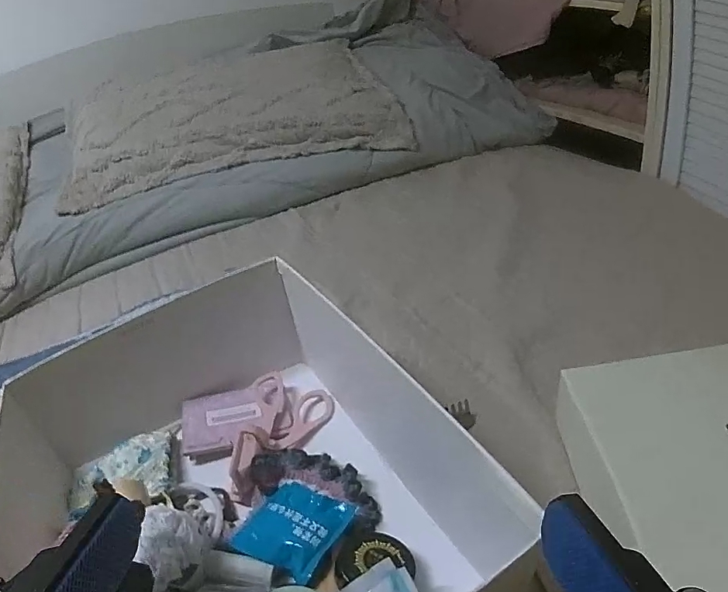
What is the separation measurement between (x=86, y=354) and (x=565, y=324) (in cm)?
46.7

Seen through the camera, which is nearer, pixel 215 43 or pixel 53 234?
pixel 53 234

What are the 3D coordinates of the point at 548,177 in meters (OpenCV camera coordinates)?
(0.344, -0.229, 0.836)

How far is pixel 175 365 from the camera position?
38.4 cm

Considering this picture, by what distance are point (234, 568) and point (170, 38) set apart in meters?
1.15

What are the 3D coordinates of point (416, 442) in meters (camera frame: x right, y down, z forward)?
(0.032, 0.087, 0.275)

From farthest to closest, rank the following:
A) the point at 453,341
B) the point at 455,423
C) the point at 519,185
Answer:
1. the point at 519,185
2. the point at 453,341
3. the point at 455,423

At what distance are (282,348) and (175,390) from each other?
0.345 ft

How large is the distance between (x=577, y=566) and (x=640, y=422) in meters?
0.29

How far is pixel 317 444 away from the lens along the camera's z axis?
36.8 centimetres

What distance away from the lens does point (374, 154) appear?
0.88m

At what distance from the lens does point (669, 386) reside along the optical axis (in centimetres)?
33.6

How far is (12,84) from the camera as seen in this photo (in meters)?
0.82

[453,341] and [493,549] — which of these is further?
[453,341]

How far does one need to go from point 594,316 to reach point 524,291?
0.09m

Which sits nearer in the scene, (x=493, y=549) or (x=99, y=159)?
(x=493, y=549)

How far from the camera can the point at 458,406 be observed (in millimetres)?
406

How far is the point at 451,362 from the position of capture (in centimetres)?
45.8

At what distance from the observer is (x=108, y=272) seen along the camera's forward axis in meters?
0.73

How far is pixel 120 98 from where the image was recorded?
807 millimetres

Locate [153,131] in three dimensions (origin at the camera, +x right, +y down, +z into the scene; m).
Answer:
(-0.373, -0.308, 0.773)

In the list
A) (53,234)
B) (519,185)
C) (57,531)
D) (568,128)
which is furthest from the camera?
(568,128)

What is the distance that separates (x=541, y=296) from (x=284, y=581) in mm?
421
